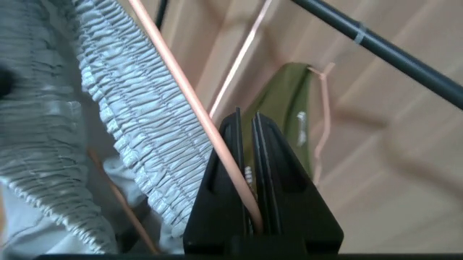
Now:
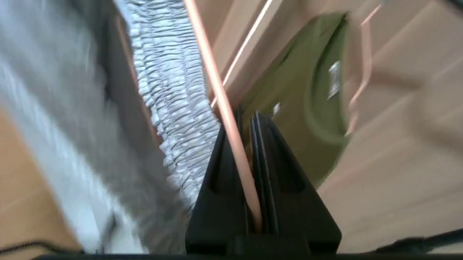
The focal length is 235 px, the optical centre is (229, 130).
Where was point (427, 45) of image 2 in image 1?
[385, 88]
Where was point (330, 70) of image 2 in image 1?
[299, 117]
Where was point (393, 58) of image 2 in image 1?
[358, 99]
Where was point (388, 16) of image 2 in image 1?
[348, 64]
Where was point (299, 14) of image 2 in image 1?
[270, 63]
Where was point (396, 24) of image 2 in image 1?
[356, 71]
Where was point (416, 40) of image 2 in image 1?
[375, 84]
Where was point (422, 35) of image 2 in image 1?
[379, 79]
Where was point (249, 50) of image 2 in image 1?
[228, 95]
